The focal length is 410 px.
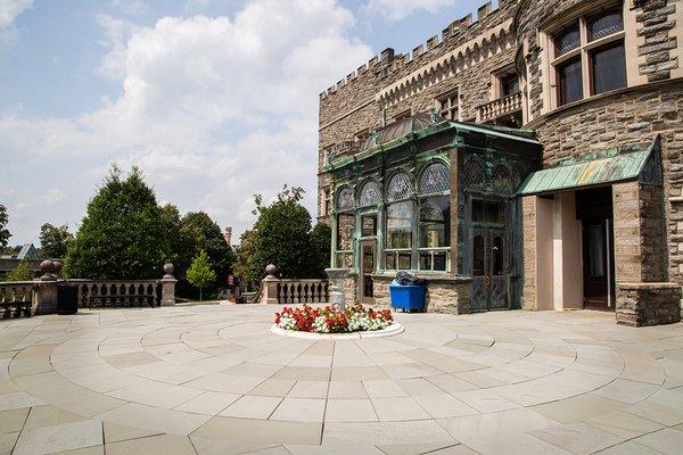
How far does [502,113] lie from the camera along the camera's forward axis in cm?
1773

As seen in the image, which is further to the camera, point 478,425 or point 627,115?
point 627,115

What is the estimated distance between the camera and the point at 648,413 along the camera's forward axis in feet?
13.9

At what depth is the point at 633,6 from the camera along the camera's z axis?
11273mm

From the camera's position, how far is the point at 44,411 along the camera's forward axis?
4.29 metres

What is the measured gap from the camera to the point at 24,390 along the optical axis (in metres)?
5.00

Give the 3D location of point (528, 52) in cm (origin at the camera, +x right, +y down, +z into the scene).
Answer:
(676, -630, 1475)

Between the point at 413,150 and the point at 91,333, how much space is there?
10.7 m

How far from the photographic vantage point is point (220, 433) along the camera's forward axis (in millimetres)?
3701

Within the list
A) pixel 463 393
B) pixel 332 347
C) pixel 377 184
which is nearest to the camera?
pixel 463 393

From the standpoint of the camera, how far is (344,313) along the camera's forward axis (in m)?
9.05

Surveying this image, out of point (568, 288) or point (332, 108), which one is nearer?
point (568, 288)

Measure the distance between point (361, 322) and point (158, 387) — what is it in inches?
177

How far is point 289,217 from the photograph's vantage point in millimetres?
25859

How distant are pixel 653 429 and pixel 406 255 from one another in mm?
10774

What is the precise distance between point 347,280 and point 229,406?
12915 millimetres

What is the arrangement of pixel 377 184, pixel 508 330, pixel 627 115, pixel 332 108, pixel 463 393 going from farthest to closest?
pixel 332 108 > pixel 377 184 > pixel 627 115 > pixel 508 330 > pixel 463 393

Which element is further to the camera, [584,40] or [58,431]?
[584,40]

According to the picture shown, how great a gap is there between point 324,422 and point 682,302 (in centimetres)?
1080

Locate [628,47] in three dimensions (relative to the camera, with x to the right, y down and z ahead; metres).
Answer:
(8.01, -5.03, 11.40)

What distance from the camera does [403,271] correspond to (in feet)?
43.9

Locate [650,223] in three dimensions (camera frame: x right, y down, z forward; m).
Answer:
(7.97, -0.10, 10.55)

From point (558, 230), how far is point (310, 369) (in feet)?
34.9
